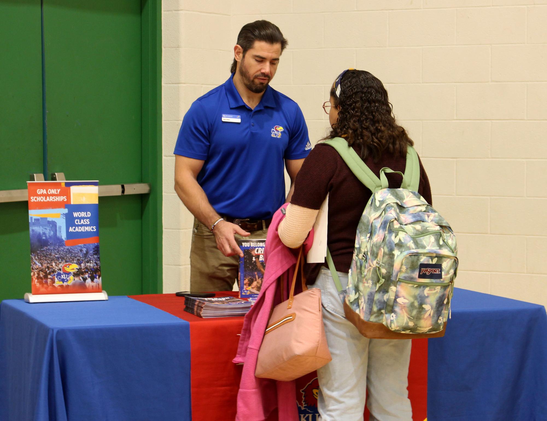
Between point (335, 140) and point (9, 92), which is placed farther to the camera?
point (9, 92)

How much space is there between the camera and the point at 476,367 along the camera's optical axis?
4418 mm

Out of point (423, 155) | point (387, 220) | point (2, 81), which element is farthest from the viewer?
point (423, 155)

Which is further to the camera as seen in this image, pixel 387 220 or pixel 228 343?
pixel 228 343

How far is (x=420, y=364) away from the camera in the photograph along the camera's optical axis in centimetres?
433

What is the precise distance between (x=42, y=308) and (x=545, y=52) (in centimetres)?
394

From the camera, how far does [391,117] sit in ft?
12.3

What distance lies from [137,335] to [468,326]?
4.10 feet

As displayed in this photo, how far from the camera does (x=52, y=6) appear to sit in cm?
666

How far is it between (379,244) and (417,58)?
4.16 m

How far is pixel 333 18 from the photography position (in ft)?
24.8

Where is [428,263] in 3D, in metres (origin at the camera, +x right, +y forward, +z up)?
(0.41, 3.28, -0.14)

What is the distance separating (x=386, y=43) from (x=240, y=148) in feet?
7.64

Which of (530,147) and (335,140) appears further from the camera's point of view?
(530,147)

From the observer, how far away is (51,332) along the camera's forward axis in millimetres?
3564

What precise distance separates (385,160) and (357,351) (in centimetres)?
57

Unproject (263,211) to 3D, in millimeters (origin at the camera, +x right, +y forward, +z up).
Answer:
(-46, 5469, -6)

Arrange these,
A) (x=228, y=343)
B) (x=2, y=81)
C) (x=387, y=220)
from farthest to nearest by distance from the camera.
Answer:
(x=2, y=81) > (x=228, y=343) > (x=387, y=220)

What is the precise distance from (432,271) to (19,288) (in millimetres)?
3688

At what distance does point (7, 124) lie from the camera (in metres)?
6.32

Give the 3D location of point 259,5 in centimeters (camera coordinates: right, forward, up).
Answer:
(-9, 781, 129)

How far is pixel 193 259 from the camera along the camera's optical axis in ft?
18.6

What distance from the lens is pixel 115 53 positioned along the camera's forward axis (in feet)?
24.2
